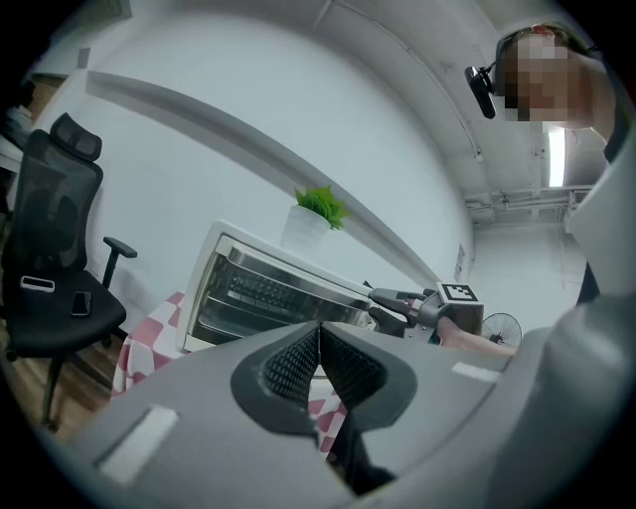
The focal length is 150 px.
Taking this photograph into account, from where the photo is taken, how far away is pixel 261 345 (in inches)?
2.71

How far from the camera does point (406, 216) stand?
44.05 inches

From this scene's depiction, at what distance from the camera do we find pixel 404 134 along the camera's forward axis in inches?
44.04

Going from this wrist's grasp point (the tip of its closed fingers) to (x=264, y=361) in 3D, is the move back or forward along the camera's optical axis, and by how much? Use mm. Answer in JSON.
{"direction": "back", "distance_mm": 54}

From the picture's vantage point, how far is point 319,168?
2.502 feet

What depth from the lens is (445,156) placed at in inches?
59.95

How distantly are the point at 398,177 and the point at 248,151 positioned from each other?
110.7cm

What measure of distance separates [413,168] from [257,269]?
1.596 m

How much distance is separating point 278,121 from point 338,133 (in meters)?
0.379

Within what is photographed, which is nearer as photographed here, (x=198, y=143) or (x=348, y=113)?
(x=198, y=143)

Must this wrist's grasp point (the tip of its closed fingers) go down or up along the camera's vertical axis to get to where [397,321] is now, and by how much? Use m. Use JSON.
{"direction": "down", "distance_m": 0.066}

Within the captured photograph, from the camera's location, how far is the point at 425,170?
1.279 metres

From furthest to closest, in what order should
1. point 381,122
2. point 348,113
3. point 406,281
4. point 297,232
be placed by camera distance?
point 406,281 > point 381,122 > point 348,113 > point 297,232

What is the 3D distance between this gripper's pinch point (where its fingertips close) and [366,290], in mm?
243

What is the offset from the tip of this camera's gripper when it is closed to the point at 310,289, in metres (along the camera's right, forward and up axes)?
(-0.022, 0.134, -0.009)

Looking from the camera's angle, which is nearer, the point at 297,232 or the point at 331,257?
the point at 297,232

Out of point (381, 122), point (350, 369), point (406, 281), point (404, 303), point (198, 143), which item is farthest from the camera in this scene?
point (406, 281)

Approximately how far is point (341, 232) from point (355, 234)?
0.404 feet

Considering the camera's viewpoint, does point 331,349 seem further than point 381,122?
No

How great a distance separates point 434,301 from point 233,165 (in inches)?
39.04

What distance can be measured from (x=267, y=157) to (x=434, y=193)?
1.692 metres

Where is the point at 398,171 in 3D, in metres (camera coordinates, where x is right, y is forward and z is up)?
(0.656, 1.066, 0.664)

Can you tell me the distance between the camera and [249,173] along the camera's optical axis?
740 millimetres

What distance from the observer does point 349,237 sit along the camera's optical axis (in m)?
1.044

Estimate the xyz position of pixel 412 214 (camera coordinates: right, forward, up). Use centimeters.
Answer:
(81.2, 116.1, 32.8)

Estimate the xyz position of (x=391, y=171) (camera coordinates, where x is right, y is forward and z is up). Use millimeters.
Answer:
(558, 1022, 627)

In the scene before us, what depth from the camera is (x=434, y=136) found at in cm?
136.1
